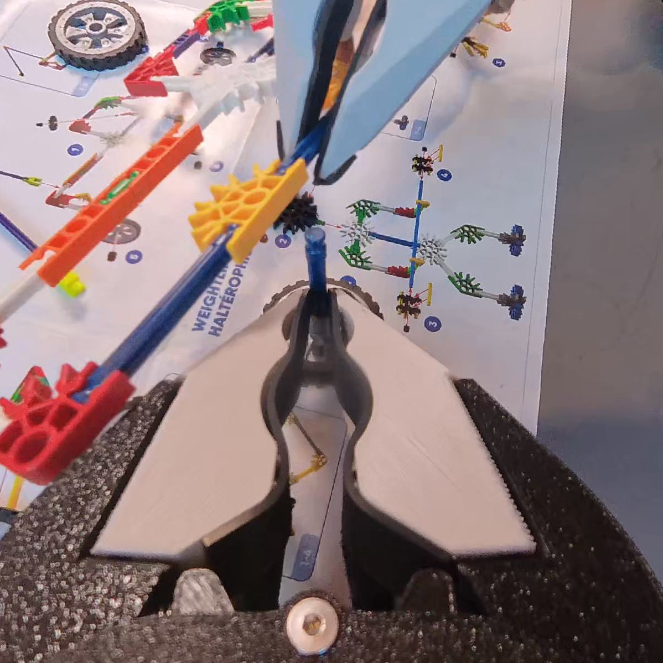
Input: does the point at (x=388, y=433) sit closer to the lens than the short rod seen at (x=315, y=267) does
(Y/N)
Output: Y
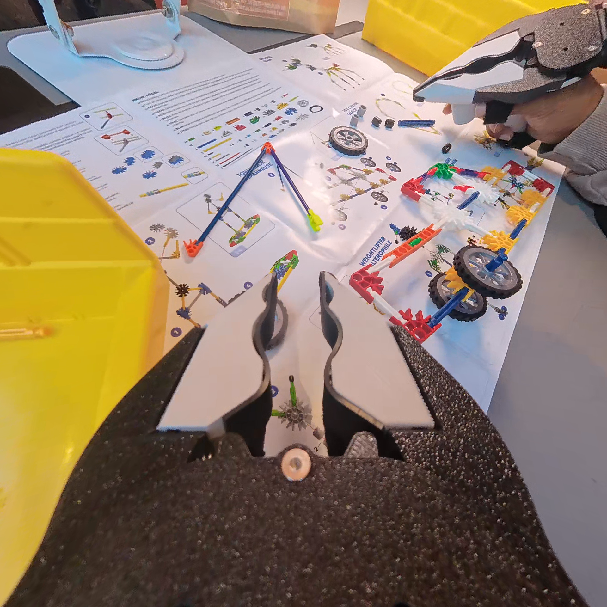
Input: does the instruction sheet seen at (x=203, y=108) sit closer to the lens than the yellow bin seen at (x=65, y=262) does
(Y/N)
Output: N
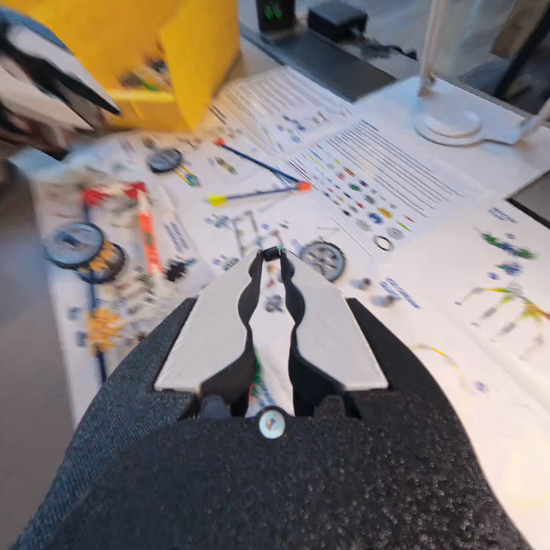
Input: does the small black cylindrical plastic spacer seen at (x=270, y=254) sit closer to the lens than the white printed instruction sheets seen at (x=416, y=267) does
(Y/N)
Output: Y
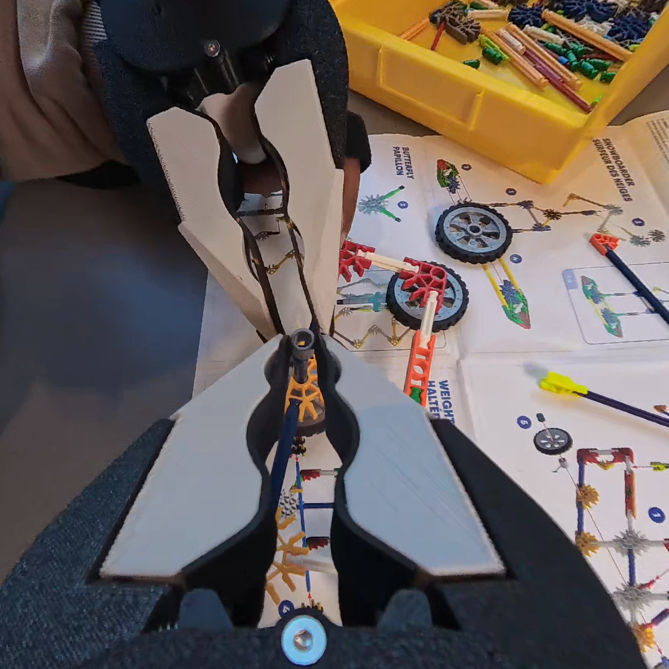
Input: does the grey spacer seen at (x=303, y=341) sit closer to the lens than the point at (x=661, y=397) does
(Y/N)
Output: Y
